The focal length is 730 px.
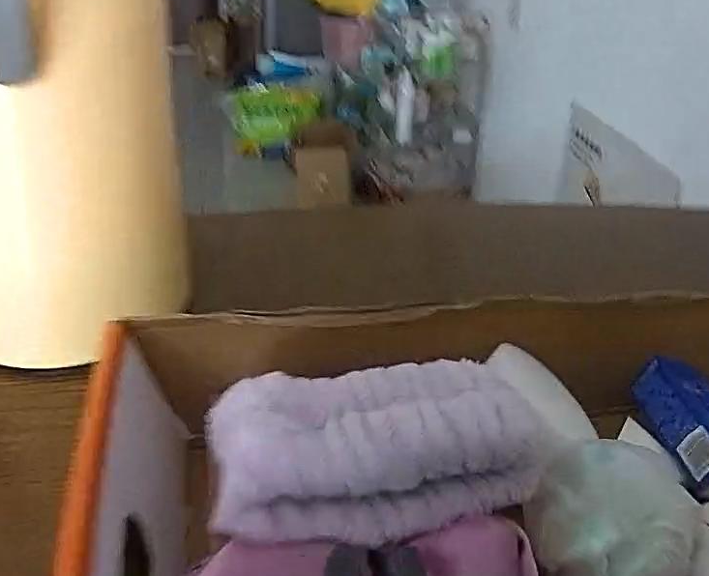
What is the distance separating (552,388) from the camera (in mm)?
291

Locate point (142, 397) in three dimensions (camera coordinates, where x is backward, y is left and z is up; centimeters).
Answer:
(-26.5, 8.1, -4.0)

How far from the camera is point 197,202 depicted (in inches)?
95.84

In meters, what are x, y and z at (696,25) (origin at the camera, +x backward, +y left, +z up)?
(-1.041, -0.551, 0.448)

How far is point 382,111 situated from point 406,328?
191.5 cm

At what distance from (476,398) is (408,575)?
0.118m

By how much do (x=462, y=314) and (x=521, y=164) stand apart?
1.553 m

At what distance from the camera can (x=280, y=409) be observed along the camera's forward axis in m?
0.222

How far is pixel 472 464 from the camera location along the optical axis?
21.5cm

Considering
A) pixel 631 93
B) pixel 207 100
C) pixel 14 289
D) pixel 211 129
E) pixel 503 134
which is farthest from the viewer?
pixel 207 100

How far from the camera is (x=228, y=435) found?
0.718ft

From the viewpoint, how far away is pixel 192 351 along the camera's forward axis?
289 mm

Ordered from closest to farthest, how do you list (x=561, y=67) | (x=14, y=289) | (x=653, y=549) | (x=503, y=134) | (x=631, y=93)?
(x=653, y=549), (x=14, y=289), (x=631, y=93), (x=561, y=67), (x=503, y=134)

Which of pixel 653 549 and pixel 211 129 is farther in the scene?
pixel 211 129

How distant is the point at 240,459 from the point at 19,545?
126 mm

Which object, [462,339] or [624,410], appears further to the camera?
[624,410]

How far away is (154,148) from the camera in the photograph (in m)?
0.348

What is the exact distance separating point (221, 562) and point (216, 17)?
415.4 cm

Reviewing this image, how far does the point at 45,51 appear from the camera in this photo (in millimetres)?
280

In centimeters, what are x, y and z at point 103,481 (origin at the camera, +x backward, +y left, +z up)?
(-20.5, 7.7, -5.7)

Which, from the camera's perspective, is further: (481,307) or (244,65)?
(244,65)

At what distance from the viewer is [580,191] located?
1431 millimetres

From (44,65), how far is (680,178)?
1.079 metres
